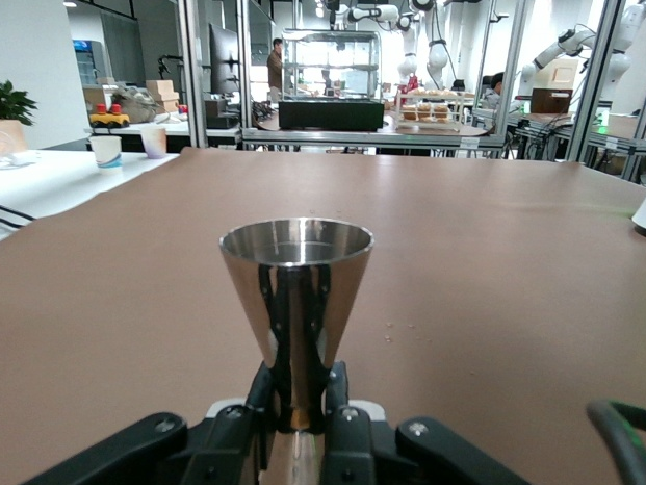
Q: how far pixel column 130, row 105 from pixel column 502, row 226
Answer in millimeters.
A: around 1882 mm
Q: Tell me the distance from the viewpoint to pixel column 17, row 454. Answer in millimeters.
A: around 242 mm
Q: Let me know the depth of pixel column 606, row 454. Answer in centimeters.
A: around 24.8 cm
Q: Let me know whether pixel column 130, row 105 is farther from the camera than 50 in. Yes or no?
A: yes
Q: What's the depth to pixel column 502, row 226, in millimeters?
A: around 655 mm
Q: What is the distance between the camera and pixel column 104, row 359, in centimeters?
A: around 32.6 cm
